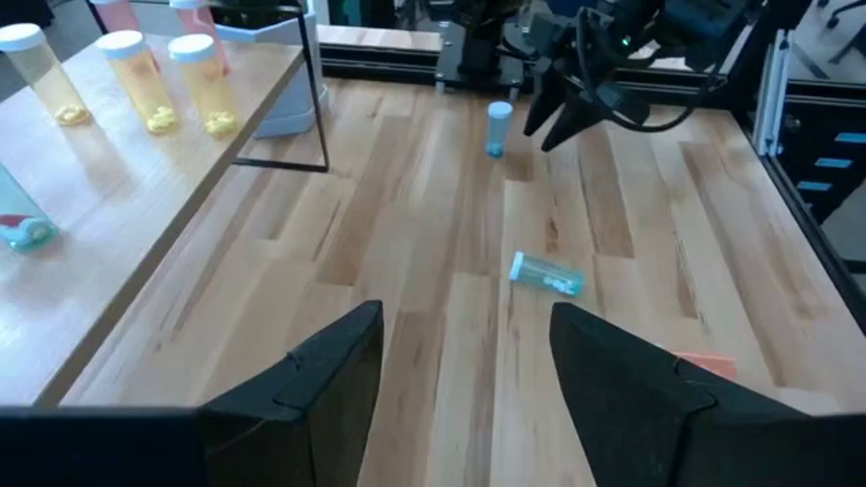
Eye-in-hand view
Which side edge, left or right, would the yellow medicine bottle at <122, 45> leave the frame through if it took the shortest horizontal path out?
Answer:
left
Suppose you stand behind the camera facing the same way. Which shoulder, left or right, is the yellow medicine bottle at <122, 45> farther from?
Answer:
right
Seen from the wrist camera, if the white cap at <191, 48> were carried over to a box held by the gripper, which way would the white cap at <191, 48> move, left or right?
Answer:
right
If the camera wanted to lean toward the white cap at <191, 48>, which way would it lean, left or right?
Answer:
left
